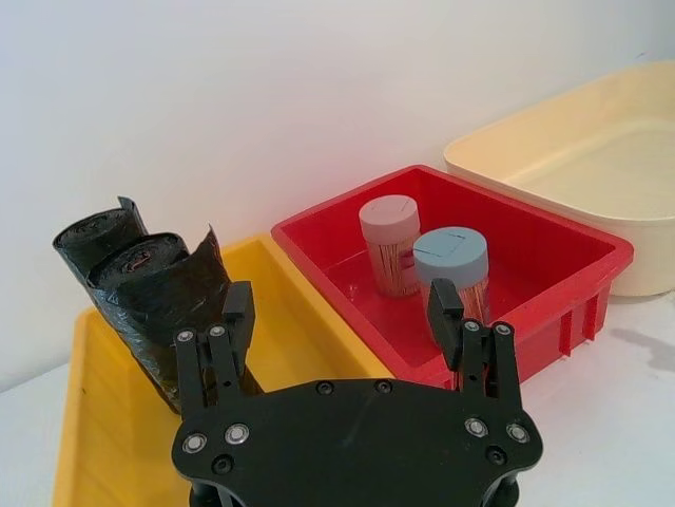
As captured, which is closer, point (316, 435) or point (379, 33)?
point (316, 435)

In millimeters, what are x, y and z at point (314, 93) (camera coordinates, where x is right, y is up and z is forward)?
(-25, 157, 424)

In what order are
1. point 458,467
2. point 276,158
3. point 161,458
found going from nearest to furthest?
point 458,467
point 161,458
point 276,158

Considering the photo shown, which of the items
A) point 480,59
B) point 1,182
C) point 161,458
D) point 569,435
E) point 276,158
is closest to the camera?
point 569,435

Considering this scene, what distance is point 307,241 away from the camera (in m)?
0.417

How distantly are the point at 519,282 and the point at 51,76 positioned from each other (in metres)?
0.409

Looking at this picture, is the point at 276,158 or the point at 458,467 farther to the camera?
the point at 276,158

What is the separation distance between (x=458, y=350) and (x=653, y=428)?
0.177 meters

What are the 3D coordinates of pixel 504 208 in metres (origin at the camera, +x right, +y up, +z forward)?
(0.137, 0.032, 0.344)

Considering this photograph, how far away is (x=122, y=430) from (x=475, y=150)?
1.434ft

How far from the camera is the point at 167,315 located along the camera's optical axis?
0.641ft

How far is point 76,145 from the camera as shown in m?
0.341

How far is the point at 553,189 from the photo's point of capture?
0.475 m

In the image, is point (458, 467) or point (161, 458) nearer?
point (458, 467)

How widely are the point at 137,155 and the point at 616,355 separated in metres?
0.409

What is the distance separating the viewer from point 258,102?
1.315ft

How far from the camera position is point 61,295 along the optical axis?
0.381 m

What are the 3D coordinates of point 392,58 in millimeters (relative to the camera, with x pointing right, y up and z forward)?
(58, 205, 452)

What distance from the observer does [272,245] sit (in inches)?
14.93

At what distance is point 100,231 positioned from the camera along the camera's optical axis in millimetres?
237

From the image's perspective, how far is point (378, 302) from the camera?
14.90 inches

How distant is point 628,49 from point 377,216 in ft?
1.791

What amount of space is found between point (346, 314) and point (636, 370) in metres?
0.194
